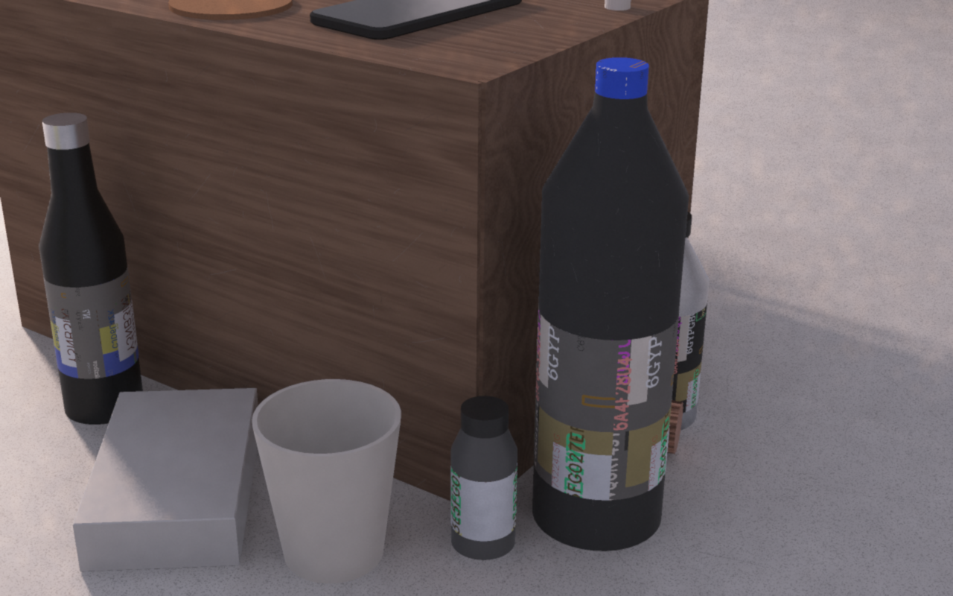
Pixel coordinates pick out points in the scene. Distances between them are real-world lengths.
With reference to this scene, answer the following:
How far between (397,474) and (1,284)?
50.0 centimetres

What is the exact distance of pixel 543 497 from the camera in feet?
2.75

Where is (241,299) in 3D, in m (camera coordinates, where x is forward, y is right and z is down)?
(0.928, -0.171, 0.001)

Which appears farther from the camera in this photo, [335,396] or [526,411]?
[526,411]

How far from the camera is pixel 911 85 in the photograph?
1.79 metres

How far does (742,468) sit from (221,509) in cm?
37.0

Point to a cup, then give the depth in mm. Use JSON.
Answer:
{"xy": [331, 488], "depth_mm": 755}

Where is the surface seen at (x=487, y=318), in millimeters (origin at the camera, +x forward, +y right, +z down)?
(810, 7, 13)

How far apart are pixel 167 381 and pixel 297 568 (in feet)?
0.90

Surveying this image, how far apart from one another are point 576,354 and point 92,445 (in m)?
0.39

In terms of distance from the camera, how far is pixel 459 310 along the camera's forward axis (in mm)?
810

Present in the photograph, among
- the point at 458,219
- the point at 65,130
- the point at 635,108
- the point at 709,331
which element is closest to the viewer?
the point at 635,108

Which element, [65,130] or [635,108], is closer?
[635,108]

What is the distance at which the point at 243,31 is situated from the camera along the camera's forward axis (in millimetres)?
842

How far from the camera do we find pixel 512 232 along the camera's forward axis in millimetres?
809

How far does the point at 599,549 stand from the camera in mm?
829

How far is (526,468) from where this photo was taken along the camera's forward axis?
0.91 meters

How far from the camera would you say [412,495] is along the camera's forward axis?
2.903 ft

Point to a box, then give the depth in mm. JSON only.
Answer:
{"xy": [170, 482], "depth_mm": 831}
